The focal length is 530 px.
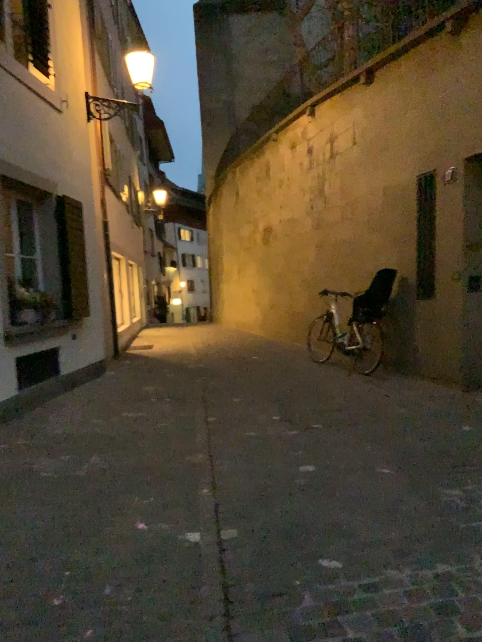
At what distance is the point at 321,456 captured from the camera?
3840mm

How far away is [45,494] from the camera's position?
3.30 metres

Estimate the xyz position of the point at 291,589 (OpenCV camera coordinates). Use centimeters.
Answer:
(22, 116, 226)

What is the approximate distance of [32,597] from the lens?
2.23m

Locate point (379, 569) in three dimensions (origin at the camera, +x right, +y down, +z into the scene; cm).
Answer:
(61, 112, 235)

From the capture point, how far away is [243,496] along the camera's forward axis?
10.7 feet

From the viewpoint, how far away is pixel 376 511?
2893 millimetres

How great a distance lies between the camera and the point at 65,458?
389cm

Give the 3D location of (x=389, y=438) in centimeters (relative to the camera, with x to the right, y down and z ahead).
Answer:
(115, 96, 411)

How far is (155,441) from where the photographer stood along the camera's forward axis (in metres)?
4.32

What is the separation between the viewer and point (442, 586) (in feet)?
7.19

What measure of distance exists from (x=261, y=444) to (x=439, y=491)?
5.03 feet

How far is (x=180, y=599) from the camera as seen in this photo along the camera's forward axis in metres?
2.22

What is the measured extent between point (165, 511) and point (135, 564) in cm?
57

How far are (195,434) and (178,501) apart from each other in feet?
4.40
